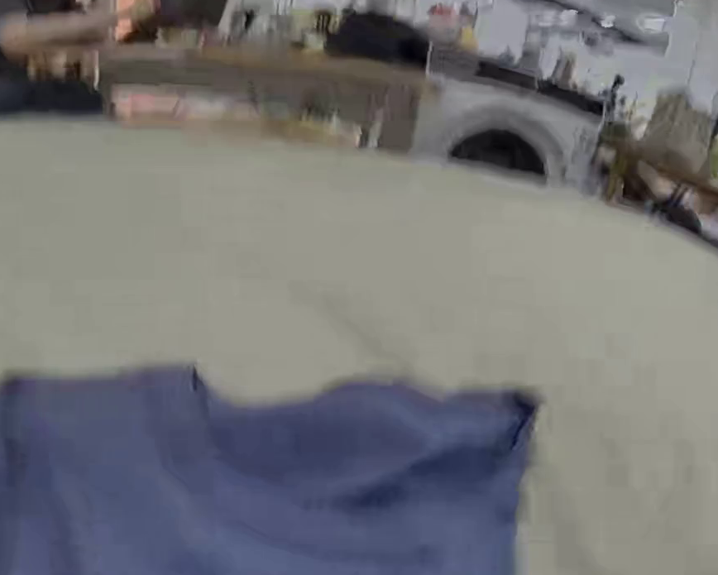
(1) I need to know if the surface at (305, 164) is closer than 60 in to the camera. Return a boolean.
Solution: true
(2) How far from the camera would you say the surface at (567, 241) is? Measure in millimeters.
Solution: 648 mm
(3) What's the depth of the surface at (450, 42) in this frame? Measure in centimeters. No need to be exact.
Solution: 123 cm
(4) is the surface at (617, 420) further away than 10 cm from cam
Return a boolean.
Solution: true
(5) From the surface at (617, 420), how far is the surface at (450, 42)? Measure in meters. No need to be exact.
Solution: 1.22 m
